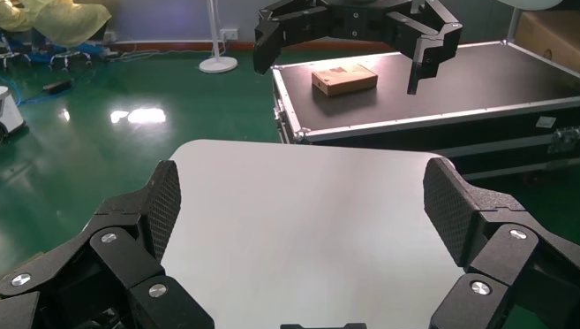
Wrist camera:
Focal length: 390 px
<question>Let me know the depth of the black flight case at <448, 103>. [m]
Write "absent" for anything that's not in the picture.</question>
<answer>Looks like 1.55m.</answer>
